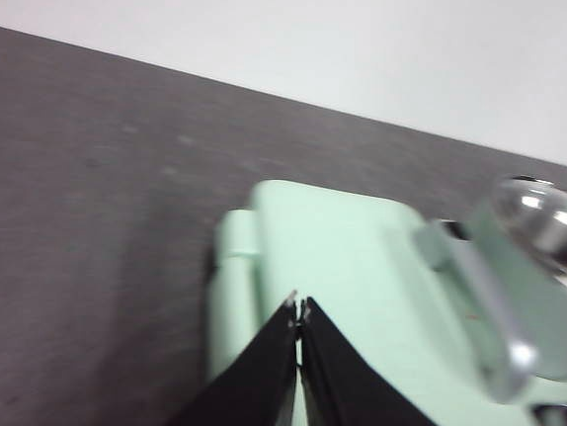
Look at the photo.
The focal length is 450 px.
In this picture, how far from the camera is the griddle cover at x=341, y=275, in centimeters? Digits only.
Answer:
31.6
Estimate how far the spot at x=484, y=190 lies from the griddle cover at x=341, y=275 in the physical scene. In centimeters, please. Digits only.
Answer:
49.0
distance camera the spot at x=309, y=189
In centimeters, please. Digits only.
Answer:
38.8
